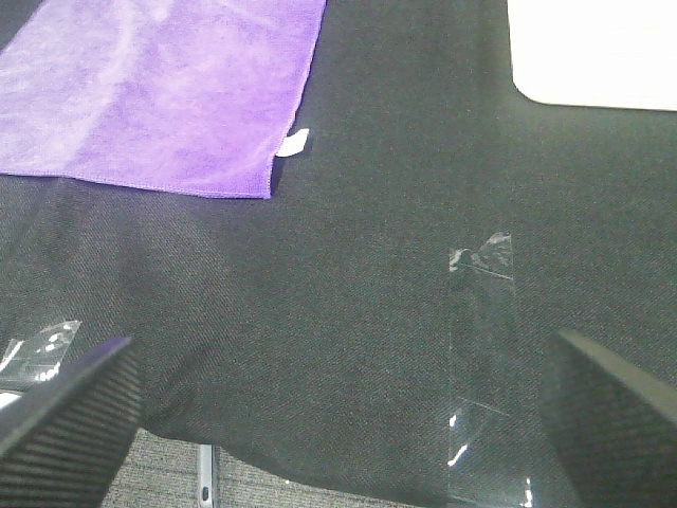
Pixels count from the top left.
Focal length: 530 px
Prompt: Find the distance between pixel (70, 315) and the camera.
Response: around 37.2 cm

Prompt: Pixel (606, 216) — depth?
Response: around 38.7 cm

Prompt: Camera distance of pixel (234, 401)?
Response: around 33.2 cm

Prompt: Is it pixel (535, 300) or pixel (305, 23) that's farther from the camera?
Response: pixel (305, 23)

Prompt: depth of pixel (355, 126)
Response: around 45.7 cm

